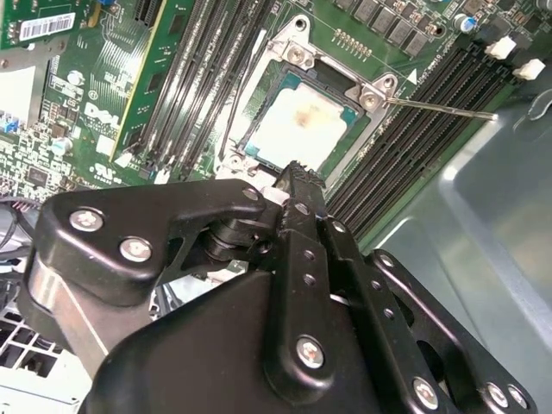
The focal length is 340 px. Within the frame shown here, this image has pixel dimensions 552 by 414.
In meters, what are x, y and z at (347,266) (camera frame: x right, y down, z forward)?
(0.021, 0.018, 0.100)

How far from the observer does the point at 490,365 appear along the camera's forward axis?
0.090m

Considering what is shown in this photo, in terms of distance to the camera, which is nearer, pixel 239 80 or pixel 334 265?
pixel 334 265

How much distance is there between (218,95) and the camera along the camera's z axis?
18.7 cm

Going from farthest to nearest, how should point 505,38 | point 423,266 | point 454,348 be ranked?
1. point 423,266
2. point 505,38
3. point 454,348

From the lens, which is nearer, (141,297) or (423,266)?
(141,297)

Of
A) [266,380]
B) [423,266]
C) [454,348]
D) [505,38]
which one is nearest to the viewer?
[266,380]

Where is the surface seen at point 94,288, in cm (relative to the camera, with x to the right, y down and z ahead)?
(-3.5, 1.6, 6.5)

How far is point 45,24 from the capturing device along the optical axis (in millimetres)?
127

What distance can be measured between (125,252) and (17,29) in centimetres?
10.2

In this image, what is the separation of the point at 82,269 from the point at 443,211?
0.624 ft

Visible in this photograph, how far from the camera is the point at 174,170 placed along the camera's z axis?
0.674 ft

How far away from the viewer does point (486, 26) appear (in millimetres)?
160

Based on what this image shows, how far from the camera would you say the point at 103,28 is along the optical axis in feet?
0.561

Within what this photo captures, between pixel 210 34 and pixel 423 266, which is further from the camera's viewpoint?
pixel 423 266

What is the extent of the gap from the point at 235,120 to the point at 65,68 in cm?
9.4

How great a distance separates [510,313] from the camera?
0.459 ft

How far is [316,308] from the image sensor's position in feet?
0.243

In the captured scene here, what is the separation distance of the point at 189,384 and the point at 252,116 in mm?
161

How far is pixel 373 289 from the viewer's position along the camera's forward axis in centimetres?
9.2

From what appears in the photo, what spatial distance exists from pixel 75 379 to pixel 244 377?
0.765 feet

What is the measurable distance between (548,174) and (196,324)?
0.170 meters

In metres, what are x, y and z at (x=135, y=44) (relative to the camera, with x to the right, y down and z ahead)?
(-0.071, -0.083, 0.175)
